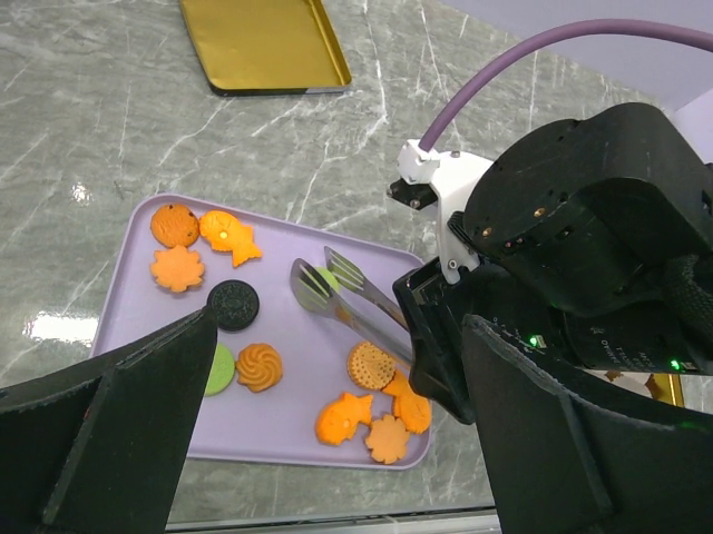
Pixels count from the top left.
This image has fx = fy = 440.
Ranked by vertical place in the image, with rank 1 nearest the top edge, which of the green cookie near [224, 366] or the orange cookie near [174, 223] has the lower-numbered rank?
[A] the green cookie [B] the orange cookie
[B]
Suppose the image is mirrored across its horizontal midline. Is the purple tray near [243, 425] then right or left of centre?
[A] right [B] left
[B]
